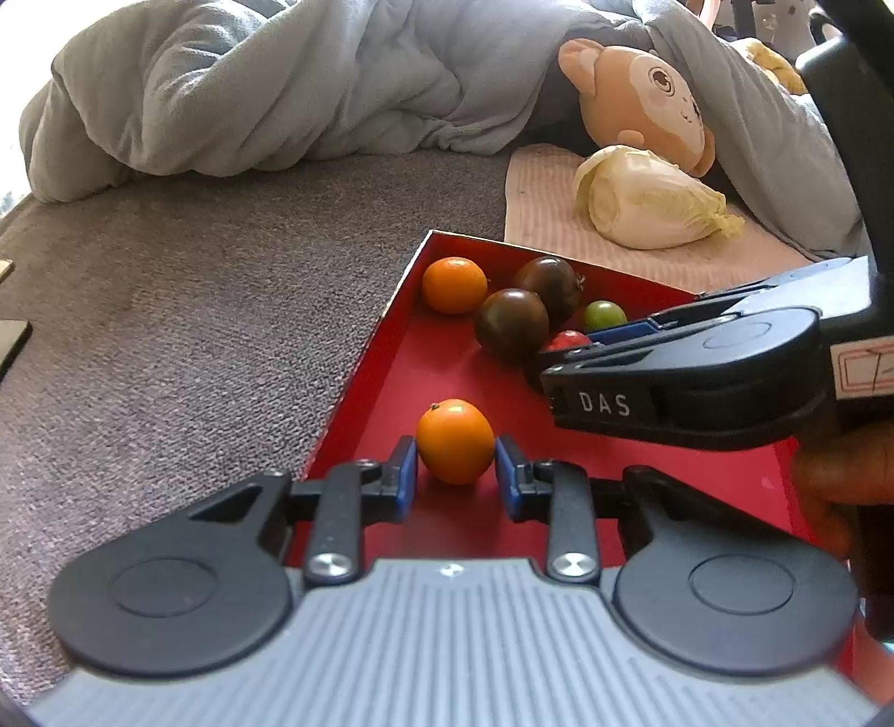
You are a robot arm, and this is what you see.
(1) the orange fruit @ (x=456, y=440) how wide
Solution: about 3.2 cm
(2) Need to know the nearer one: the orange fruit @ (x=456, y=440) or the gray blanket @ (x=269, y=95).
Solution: the orange fruit
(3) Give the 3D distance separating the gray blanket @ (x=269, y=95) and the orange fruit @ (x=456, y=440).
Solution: about 31.9 cm
